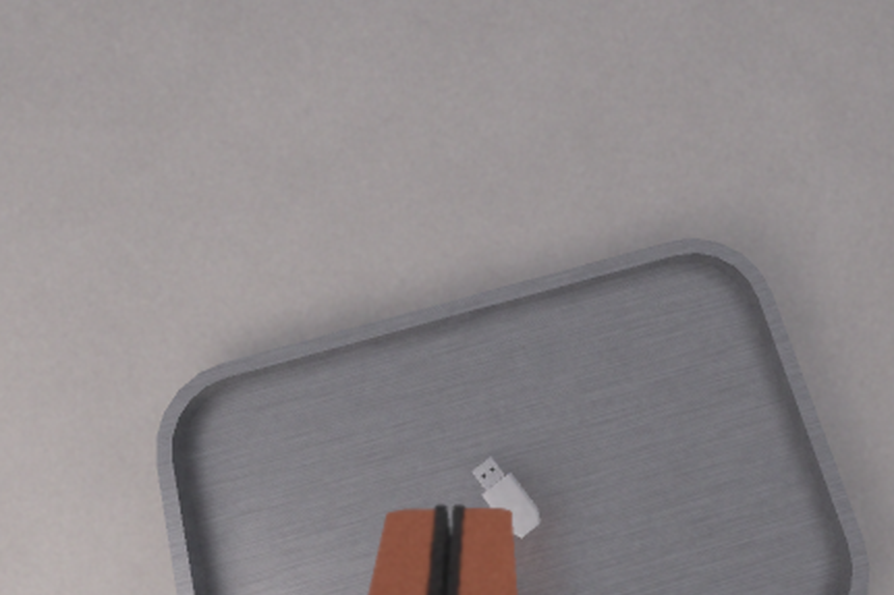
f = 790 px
### From the tips of the fingers, how far is it to the USB stick at (507,496)? Tell me briefly.
About 283 millimeters.

### Is the tray at (596,430) leftwards compared to the claw? True or false?
False.

### How far am I from pixel (621,73), measured at the fingertips? Answer in a sentence.
Pixel (621,73) is 384 millimeters away.

### What's the forward offset of the tray at (596,430) from the fingertips along the tool axis? Tell me briefly.
Something like 194 millimeters.

